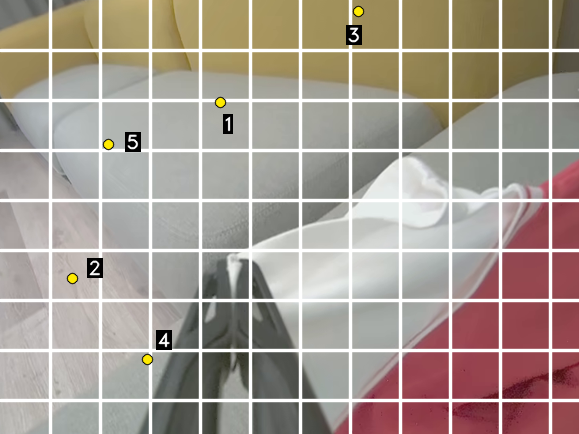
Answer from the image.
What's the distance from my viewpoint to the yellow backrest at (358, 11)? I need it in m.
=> From the look of it, the yellow backrest at (358, 11) is 0.835 meters from the camera.
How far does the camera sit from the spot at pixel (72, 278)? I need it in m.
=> The spot at pixel (72, 278) lies at roughly 1.061 meters from the camera.
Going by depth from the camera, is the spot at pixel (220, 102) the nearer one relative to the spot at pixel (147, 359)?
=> no
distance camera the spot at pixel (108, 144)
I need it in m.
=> The spot at pixel (108, 144) sits 0.878 meters from the camera.
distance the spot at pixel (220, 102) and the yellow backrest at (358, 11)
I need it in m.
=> distance from the spot at pixel (220, 102) to the yellow backrest at (358, 11) is roughly 0.340 meters
